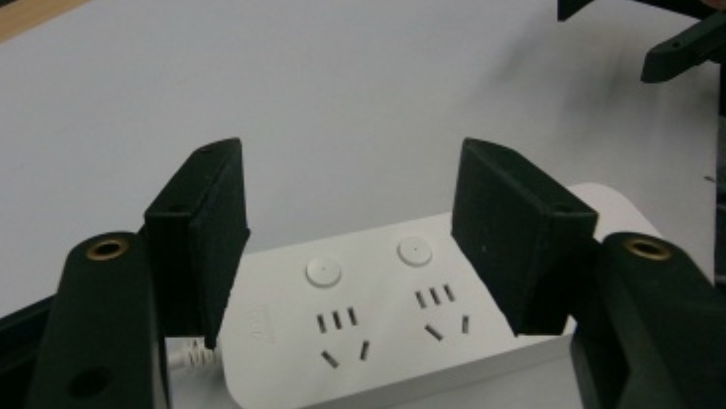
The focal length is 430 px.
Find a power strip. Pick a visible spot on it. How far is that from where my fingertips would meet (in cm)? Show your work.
Where the fingertips would meet: at (359, 198), depth ≈ 11.2 cm
Power strip: at (365, 326), depth ≈ 17.1 cm
Forward = object depth − fingertip depth = 17.1 − 11.2 = 5.9 cm
Right of the fingertips ≈ 0.8 cm
Down from the fingertips ≈ 5.2 cm
Total distance = √(forward² + right² + down²) = √(5.9² + 0.8² + 5.2²) = 7.9 cm
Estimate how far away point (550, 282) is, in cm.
8.1
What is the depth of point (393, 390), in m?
0.163
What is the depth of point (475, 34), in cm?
36.7
